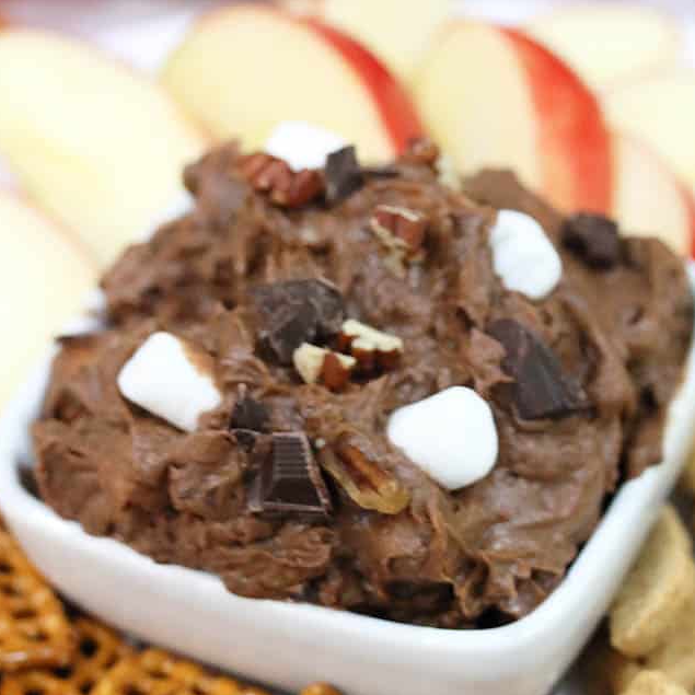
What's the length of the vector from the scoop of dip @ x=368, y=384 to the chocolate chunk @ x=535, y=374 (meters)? 0.022 m
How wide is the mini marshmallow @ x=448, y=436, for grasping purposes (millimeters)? 12 mm
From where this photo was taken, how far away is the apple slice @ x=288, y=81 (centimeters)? 34.4 cm
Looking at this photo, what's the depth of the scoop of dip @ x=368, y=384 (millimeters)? 255 mm
